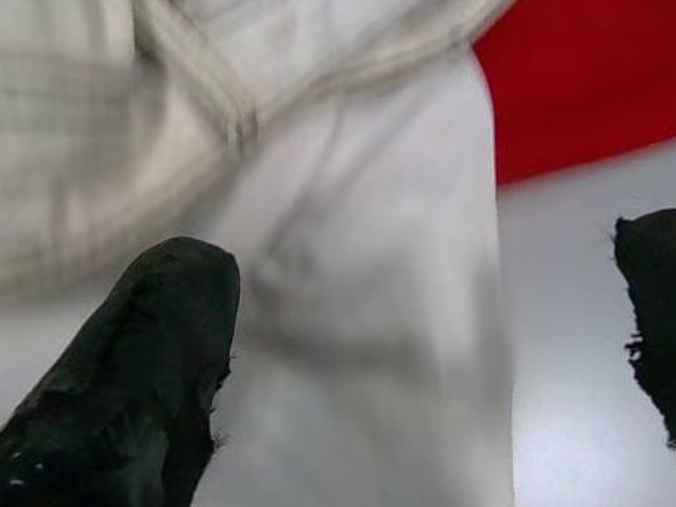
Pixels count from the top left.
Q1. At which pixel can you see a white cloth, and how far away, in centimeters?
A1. 359,263, 20.3 cm

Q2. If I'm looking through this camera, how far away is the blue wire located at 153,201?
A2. I'd need a view that shows the blue wire, and this one doesn't.

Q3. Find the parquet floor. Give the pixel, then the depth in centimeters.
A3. I can't find the parquet floor in this picture.

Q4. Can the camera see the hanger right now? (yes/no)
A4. no

